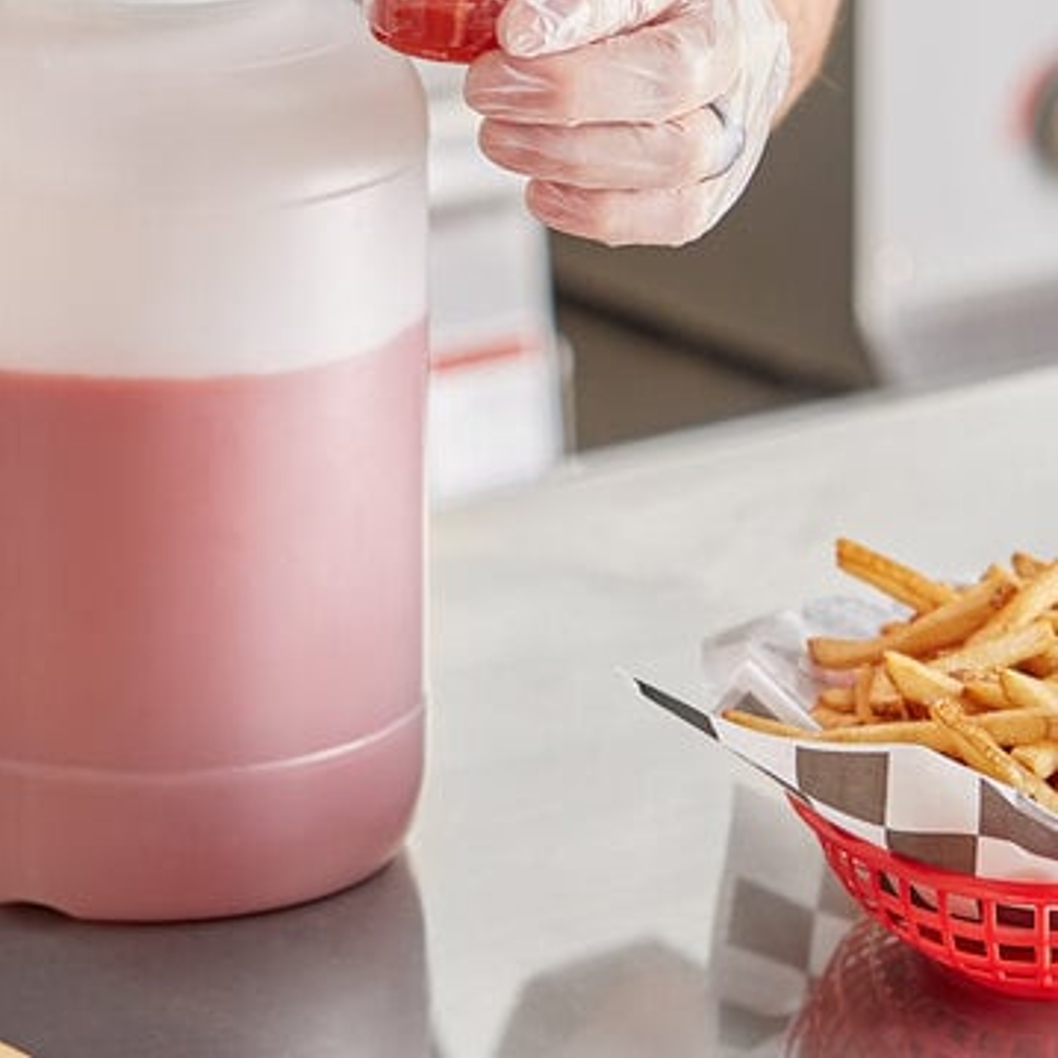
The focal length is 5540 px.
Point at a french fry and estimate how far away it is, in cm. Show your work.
Pixel: (915, 632)
Endpoints: (814, 661), (1012, 593)
Size in the image = sqrt((1012 - 814)**2 + (661 - 593)**2) = 209 px
True size ~ 5.9 cm
Distance = focal length * true size / size in the image = 5540 * 5.9 / 209 = 156.4 cm
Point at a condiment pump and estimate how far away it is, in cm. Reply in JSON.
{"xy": [154, 349], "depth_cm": 150.8}
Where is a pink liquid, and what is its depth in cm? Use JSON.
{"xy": [145, 629], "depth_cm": 153.0}
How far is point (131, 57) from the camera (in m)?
1.508
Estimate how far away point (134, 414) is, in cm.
151.2
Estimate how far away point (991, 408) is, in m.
1.918
